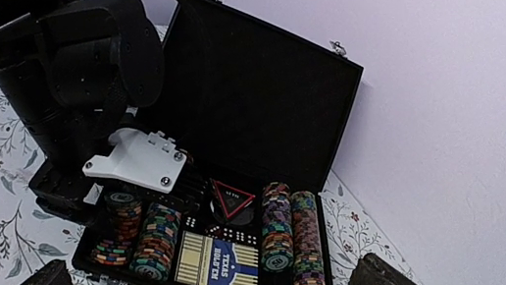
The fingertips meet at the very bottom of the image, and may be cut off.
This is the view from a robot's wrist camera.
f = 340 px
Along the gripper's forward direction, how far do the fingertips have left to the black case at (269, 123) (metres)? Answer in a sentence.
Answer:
The forward distance from the fingertips along the tool axis to the black case at (269, 123) is 0.356 meters.
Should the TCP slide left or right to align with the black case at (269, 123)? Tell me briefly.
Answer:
The black case at (269, 123) lies to the gripper's right.
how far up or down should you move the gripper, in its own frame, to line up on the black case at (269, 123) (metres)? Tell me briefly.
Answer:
Shift 0.133 meters down.
